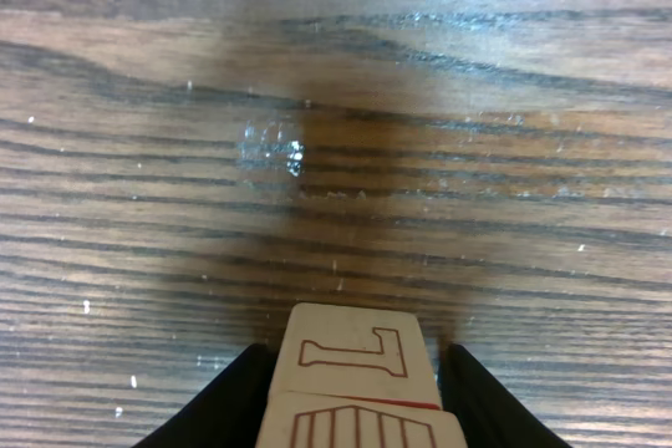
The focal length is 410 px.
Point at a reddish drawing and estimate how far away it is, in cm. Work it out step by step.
Position in the image: (347, 416)
Opposite edges: (293, 426), (431, 426)
Size in the image = 431 - 293 = 138 px
True size: about 2.1 cm
Depth = focal length * true size / size in the image = 410 * 2.1 / 138 = 6.2 cm
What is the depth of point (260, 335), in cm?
9.8
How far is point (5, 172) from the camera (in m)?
0.087
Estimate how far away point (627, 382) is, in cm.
10.0
